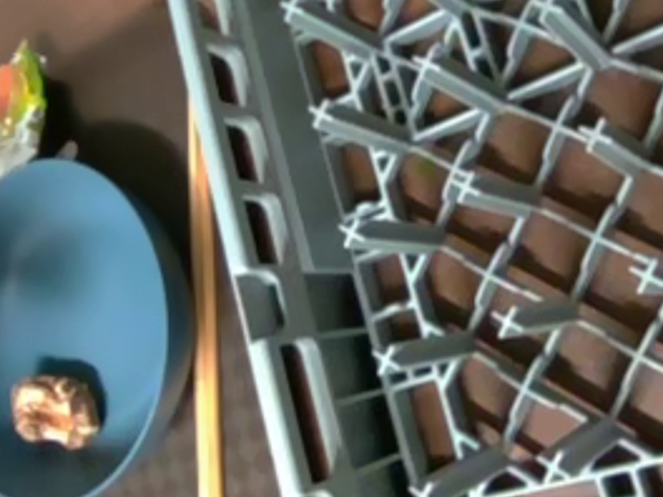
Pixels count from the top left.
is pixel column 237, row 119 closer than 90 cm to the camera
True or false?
True
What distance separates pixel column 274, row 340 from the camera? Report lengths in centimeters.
About 35.3 cm
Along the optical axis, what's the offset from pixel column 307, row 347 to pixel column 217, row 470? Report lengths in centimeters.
About 10.5 cm
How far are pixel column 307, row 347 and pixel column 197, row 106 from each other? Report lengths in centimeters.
About 11.9 cm
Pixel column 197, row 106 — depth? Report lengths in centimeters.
About 36.9 cm
